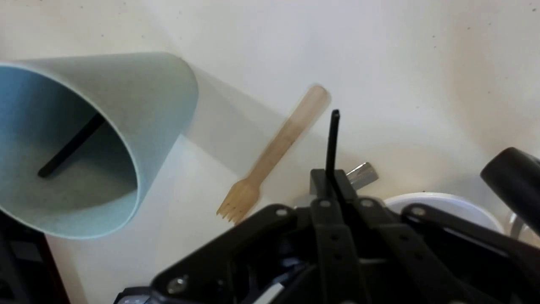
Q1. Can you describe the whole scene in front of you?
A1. I'm looking at a white surface with a pale teal cup at the left and a wooden fork near the middle. My black gripper reaches in from the bottom, partly hiding a shiny metal object and a round white item. There is also a dark object at the right edge.

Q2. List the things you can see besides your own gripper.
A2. Pale teal cup, black stick-like object, wooden fork, shiny metal object, round white item, dark object at the right edge

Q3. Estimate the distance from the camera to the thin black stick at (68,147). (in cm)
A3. 17.6 centimetres

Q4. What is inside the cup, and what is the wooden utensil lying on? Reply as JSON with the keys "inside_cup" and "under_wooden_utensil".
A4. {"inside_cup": "a thin black stick-like object", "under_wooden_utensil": "a white surface"}

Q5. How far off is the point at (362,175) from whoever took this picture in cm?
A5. 26.1 centimetres

